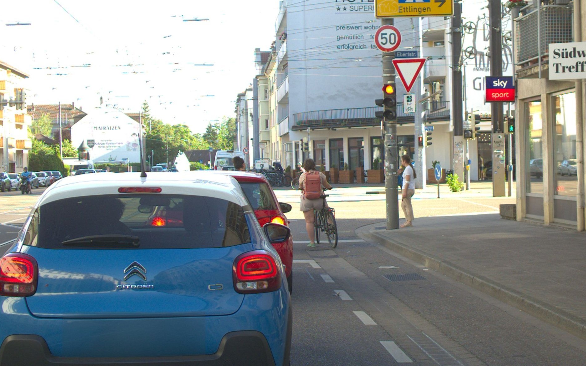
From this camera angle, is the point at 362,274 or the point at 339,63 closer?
the point at 362,274

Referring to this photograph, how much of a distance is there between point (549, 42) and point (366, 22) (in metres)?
55.5

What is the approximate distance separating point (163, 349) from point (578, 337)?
16.0ft

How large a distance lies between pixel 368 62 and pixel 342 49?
207 centimetres

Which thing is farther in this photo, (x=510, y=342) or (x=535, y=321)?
(x=535, y=321)

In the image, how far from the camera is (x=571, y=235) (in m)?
18.7

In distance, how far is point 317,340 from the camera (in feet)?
30.9

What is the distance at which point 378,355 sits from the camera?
8786 mm

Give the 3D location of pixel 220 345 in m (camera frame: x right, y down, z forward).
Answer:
(-0.37, 0.84, 5.55)

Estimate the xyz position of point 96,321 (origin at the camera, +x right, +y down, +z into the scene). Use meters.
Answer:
(-1.02, 0.71, 5.56)

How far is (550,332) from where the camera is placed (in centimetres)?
974

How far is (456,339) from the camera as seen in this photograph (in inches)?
376

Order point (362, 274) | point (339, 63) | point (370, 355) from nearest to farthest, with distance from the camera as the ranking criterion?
point (370, 355) → point (362, 274) → point (339, 63)

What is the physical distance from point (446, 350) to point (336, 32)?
6583cm

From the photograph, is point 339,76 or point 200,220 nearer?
point 200,220

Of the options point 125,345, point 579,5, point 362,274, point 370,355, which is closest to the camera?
point 125,345

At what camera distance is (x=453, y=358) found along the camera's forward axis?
872cm

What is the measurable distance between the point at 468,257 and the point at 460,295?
3.39 metres

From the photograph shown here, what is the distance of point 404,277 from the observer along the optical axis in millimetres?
14638

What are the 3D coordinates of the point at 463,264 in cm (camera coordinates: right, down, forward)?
(234, 112, 1481)

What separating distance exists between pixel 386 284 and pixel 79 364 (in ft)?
29.1

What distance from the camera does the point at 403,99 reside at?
244 feet

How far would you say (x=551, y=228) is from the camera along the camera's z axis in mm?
20500
